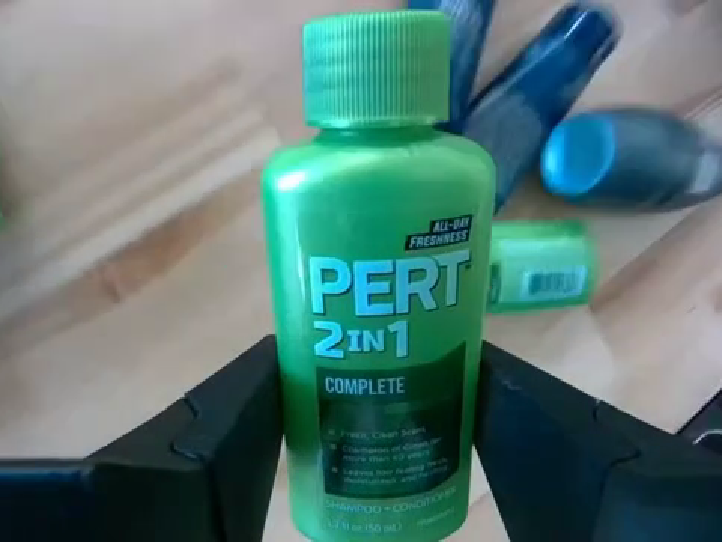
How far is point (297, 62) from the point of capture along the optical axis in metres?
0.188

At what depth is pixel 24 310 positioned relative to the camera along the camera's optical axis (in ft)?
0.518

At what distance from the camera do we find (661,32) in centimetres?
25.4

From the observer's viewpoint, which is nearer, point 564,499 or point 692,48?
point 564,499

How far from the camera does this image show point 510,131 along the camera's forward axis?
205mm

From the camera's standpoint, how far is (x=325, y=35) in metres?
0.072

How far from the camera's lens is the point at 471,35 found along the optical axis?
0.190m

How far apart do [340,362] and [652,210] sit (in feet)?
0.650

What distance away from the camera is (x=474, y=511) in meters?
0.229

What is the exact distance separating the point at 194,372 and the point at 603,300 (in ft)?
0.649

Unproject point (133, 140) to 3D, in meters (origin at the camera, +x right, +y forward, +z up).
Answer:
(-0.081, 0.168, 0.046)

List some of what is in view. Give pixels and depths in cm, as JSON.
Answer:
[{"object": "green shampoo bottle", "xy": [379, 286], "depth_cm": 7.5}]

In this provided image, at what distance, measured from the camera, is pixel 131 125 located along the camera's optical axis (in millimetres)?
168

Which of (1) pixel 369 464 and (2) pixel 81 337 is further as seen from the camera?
(2) pixel 81 337

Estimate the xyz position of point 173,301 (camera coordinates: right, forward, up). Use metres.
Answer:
(-0.069, 0.176, -0.011)

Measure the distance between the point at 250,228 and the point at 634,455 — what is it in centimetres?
15.1

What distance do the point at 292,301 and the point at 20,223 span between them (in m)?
0.131

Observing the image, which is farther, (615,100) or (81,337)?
(615,100)
